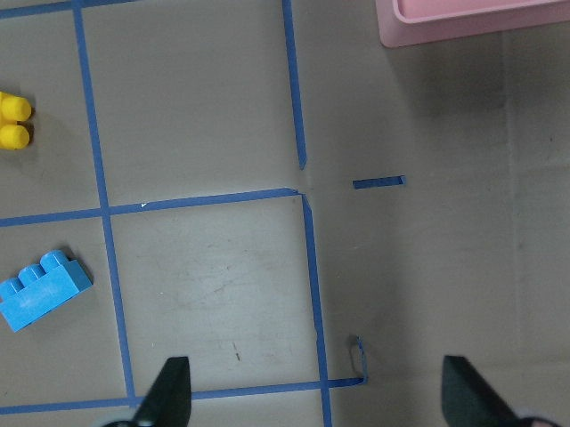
Q: How far left or right should I steer the arm to line up with the blue block seen at (48, 284)?
A: Approximately 11.3 inches left.
Q: tcp to the blue block seen at (48, 284) along the approach axis, how far
A: Looks like 12.0 inches.
